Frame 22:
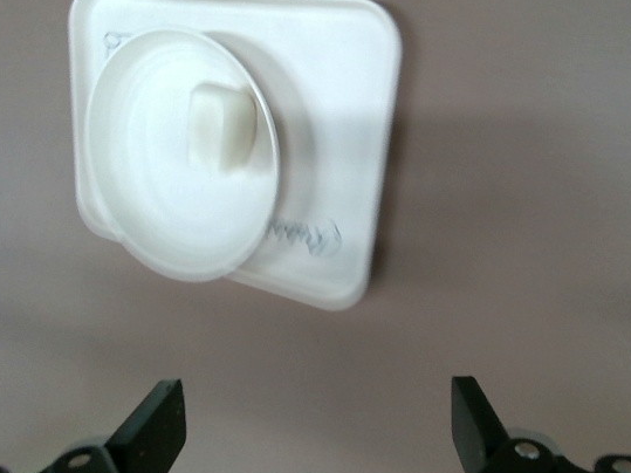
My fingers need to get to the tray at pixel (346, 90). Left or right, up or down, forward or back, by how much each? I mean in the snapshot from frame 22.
Shift 0.01 m right, 0.13 m up and 0.17 m forward.
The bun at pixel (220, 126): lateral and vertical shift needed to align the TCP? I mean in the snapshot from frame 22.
That's 0.09 m left and 0.11 m up.
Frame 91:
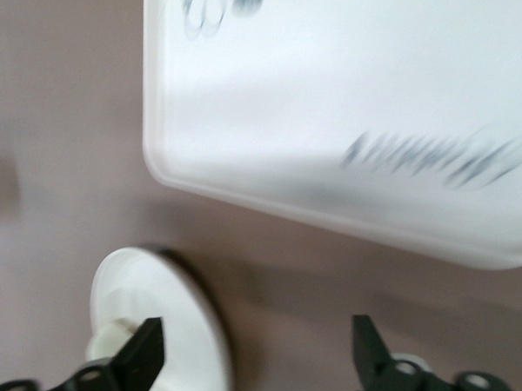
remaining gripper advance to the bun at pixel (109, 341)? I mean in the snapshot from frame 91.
Roughly 0.17 m.
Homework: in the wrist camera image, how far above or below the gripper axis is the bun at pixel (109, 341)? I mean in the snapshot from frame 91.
0.11 m down relative to the gripper axis.
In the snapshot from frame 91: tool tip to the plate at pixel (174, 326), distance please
0.17 m in a straight line.
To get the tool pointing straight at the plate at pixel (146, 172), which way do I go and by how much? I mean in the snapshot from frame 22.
That's 0.17 m left and 0.07 m up.
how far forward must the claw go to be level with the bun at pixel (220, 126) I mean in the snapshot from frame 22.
0.20 m.
